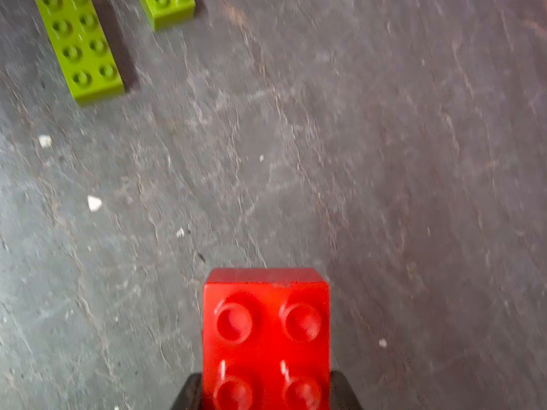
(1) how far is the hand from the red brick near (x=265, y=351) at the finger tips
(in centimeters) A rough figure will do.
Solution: It's 2 centimeters.
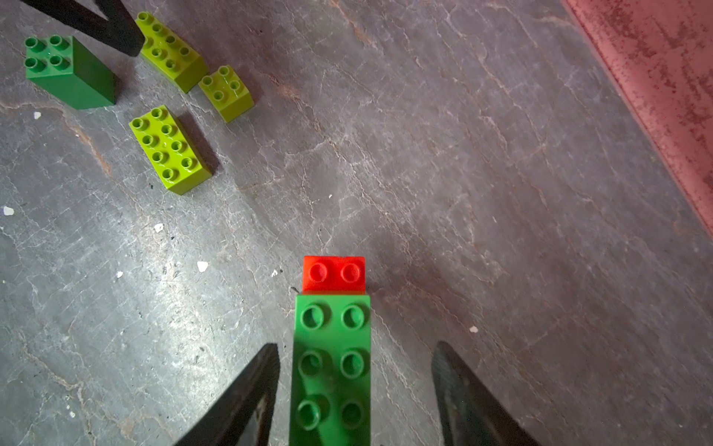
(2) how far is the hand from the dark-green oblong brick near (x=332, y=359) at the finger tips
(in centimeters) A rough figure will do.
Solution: It's 1 centimeter.
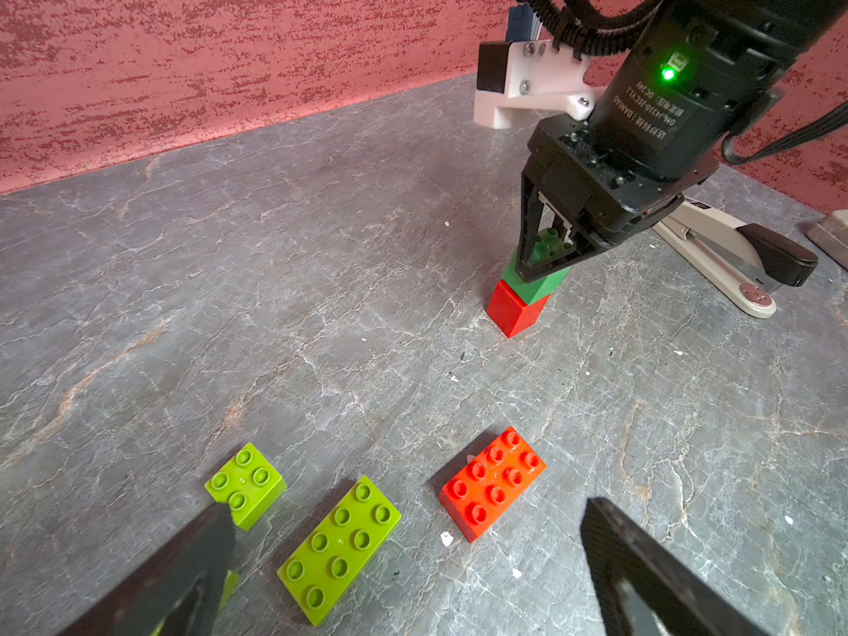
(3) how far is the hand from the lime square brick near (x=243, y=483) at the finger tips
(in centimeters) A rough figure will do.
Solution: It's 15 centimeters.
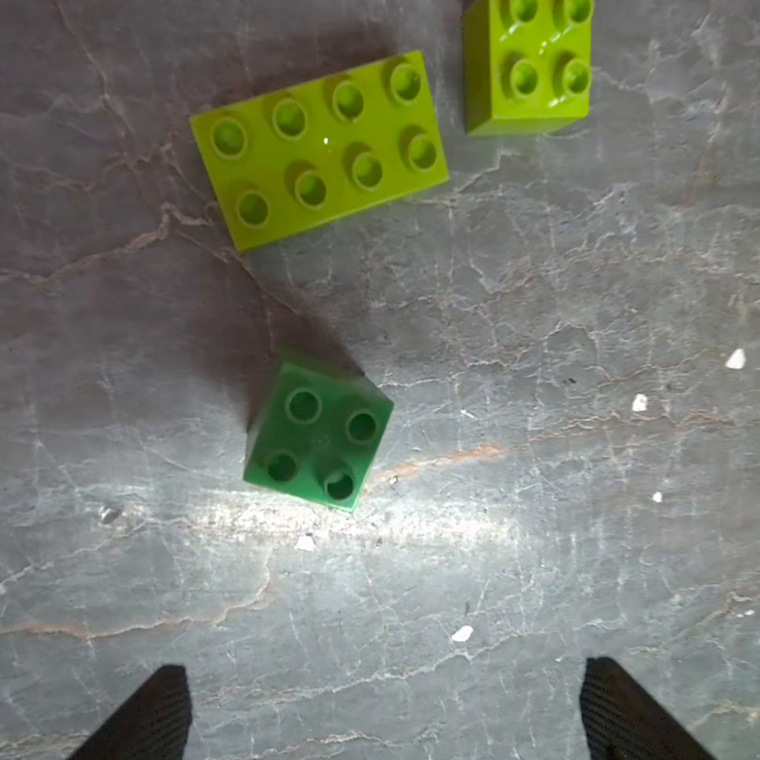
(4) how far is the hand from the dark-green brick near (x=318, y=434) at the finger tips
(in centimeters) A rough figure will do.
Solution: It's 6 centimeters.
